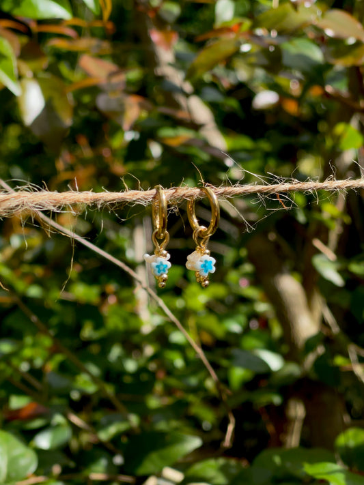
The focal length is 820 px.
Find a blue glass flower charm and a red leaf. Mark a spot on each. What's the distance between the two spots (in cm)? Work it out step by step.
Blue glass flower charm: at (201, 265), depth ≈ 23.0 cm
Red leaf: at (26, 412), depth ≈ 33.9 cm
Offset in the image plane ≈ 9.5 cm
Depth offset = 33.9 - 23.0 = 10.9 cm
Straight-line distance = sqrt(offset in the image plane^2 + depth offset^2) = sqrt(9.5^2 + 10.9^2) = 14.5 cm
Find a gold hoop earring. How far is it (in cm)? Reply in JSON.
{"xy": [160, 234], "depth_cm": 22.2}
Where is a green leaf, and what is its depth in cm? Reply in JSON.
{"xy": [157, 451], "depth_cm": 32.7}
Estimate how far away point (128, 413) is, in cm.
37.5
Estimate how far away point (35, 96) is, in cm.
30.5
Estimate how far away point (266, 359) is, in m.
0.37
